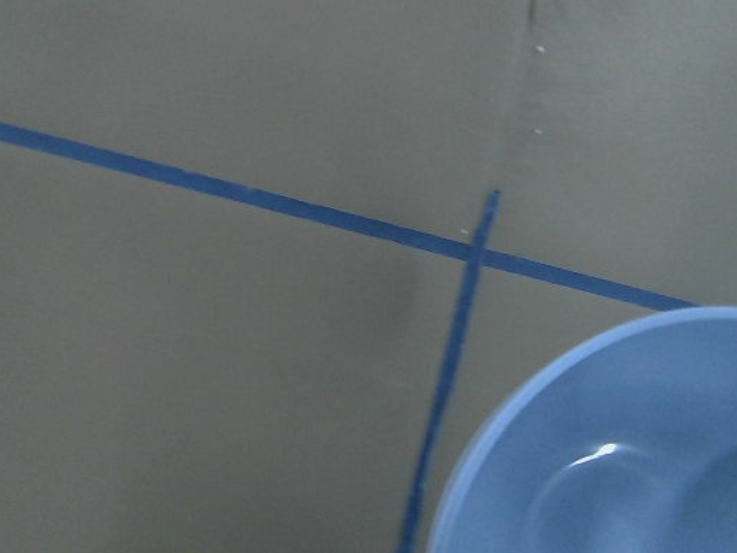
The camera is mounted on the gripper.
| 3D dist the surface at (190,523) to the surface at (387,294) | 16cm |
| the surface at (676,409) depth estimate | 20cm |
| the surface at (587,148)–the surface at (445,64) distance | 10cm |
| estimated 3D distance, the surface at (369,46) to the surface at (101,356) | 23cm |
